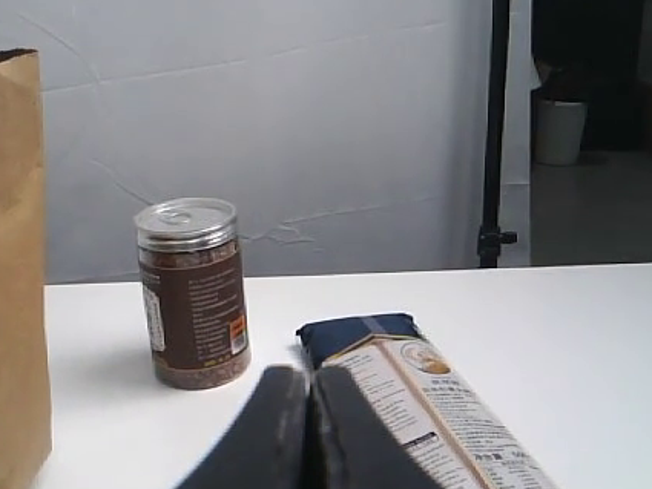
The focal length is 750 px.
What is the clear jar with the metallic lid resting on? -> The jar is resting on the white tabletop.
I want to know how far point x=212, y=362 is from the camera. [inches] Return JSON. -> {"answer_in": 21.0}
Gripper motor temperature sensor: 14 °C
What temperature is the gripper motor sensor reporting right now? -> 14 °C
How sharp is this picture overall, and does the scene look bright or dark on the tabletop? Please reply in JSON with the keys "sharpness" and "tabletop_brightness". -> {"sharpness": "slightly soft", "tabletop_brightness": "bright"}
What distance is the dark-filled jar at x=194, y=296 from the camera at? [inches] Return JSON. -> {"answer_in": 20.1}
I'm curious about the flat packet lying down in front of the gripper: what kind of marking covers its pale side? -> Printed text
